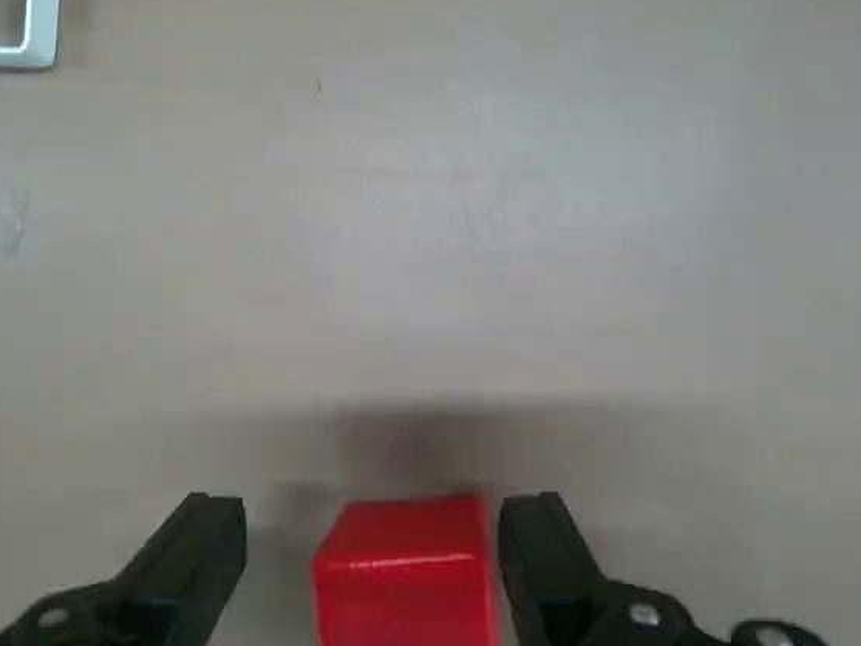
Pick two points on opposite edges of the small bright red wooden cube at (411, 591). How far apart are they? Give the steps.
Real size ≈ 4.6 cm
Edge pixels: (312, 598), (494, 587)
Apparent size = sqrt((494 - 312)^2 + (598 - 587)^2) = 182 px
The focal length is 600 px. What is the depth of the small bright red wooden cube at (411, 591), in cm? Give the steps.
Distance from the camera = focal length * real size / apparent size = 600 * 4.6 / 182 = 15.2 cm
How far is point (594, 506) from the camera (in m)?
0.200
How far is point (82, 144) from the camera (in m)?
0.214
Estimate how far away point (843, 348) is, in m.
0.194
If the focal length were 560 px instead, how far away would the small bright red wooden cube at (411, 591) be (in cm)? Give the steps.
Distance from the camera = focal length * real size / apparent size = 560 * 4.6 / 182 = 14.2 cm
